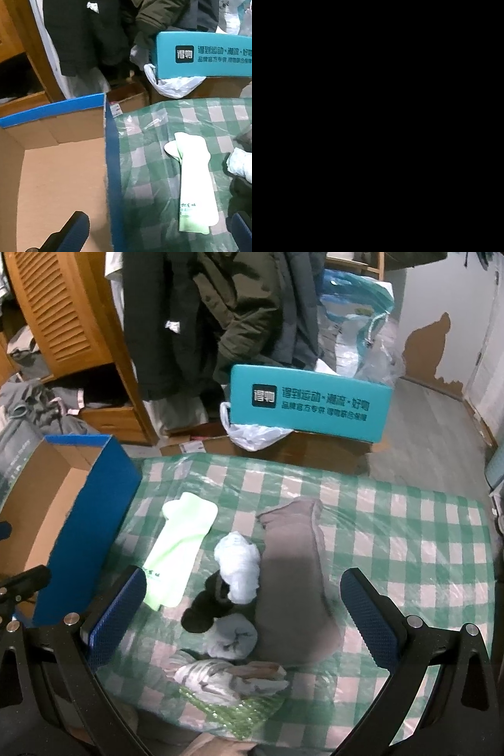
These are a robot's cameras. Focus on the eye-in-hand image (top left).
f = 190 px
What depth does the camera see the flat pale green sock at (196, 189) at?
The flat pale green sock at (196, 189) lies at roughly 10.3 inches from the camera.
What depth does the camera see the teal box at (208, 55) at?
The teal box at (208, 55) lies at roughly 18.4 inches from the camera.
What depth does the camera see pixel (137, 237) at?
Pixel (137, 237) lies at roughly 9.7 inches from the camera.
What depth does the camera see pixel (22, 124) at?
Pixel (22, 124) lies at roughly 12.2 inches from the camera.
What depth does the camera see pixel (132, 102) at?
Pixel (132, 102) lies at roughly 28.4 inches from the camera.
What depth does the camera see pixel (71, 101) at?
Pixel (71, 101) lies at roughly 11.0 inches from the camera.
